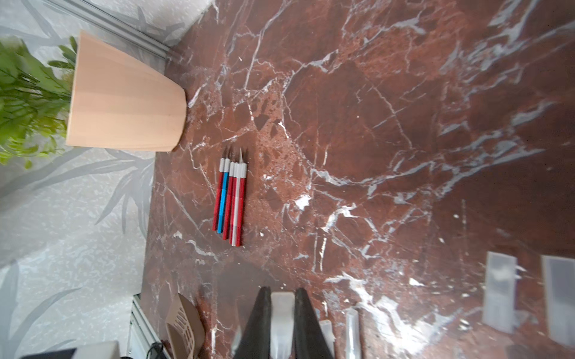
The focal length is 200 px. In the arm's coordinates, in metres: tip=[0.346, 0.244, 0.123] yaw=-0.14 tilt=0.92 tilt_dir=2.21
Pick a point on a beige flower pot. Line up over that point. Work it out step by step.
Beige flower pot: pixel (128, 103)
Where the gripper would land: (369, 257)
Offset right in the image ≈ -0.375 m
Offset up in the image ≈ 0.217 m
Image right, in the arm's axes = (cos(yaw), sin(yaw)) = (cos(-0.14), sin(-0.14)) = (0.990, -0.140)
Image up, in the arm's axes = (-sin(yaw), cos(yaw)) = (0.140, 0.990)
Move = offset right × image right + offset up × image up = -0.375 × (0.990, -0.140) + 0.217 × (0.140, 0.990) = (-0.341, 0.267) m
Target = tip + move = (0.346, 0.244) + (-0.341, 0.267) = (0.005, 0.511) m
Distance to move = √((-0.341)² + 0.267²) = 0.433 m
Already lined up (within 0.02 m)? 0.433 ≥ 0.02, so no
